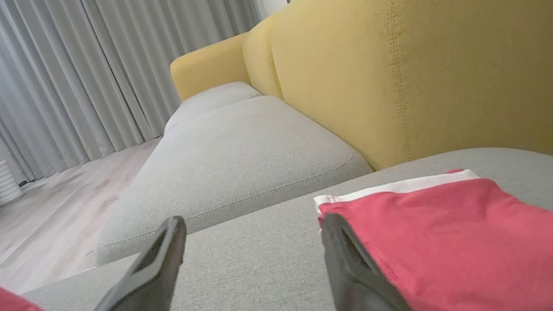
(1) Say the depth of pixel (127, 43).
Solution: Depth: 334 centimeters.
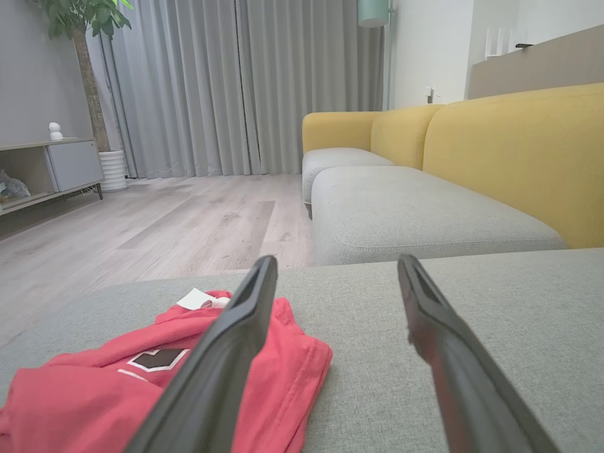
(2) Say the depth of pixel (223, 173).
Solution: Depth: 368 centimeters.
